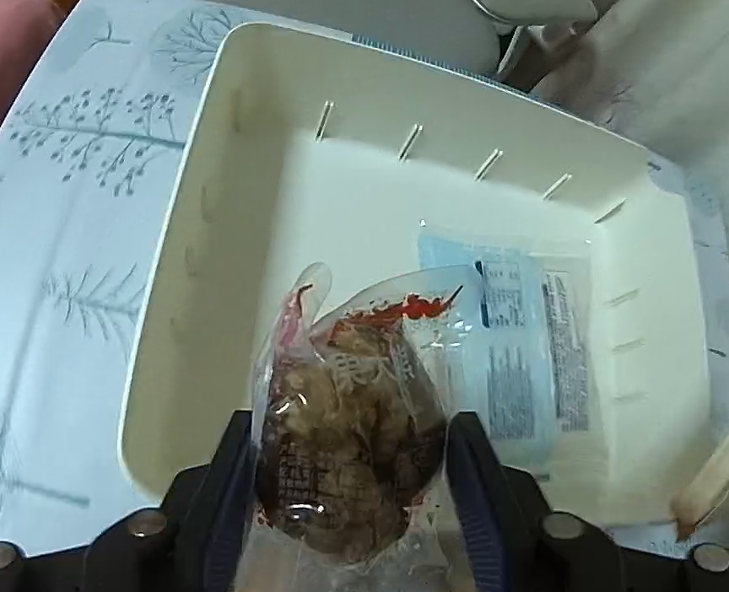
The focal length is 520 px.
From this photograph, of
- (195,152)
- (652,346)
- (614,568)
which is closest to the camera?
(614,568)

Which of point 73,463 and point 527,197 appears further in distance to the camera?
point 527,197

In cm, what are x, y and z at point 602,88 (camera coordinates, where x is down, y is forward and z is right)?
(-28.6, 62.3, 33.0)

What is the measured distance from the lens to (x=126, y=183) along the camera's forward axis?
0.297 metres

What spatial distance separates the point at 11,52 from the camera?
1.501 feet

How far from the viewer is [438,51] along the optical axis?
687 millimetres

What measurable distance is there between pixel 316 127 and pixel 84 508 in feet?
0.905

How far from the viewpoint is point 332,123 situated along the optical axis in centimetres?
33.0

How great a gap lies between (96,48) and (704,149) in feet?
2.003

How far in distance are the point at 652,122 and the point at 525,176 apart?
27.6 centimetres

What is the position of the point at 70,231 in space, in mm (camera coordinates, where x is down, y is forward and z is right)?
(-39, 276, -177)

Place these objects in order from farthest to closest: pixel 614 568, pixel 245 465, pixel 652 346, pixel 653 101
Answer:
pixel 653 101
pixel 652 346
pixel 245 465
pixel 614 568

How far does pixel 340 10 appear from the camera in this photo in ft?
2.163

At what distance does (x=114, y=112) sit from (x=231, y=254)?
136 millimetres

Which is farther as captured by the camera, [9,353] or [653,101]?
[653,101]

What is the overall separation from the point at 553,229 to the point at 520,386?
0.143m

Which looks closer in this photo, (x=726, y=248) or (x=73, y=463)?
(x=73, y=463)

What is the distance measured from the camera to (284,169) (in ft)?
1.076

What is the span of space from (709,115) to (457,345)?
418 millimetres

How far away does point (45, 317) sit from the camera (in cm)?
25.7

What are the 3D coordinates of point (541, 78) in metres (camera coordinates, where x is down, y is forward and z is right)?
(-0.344, 0.743, 0.283)

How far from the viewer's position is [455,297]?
0.305 metres

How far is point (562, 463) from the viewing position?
29.4cm
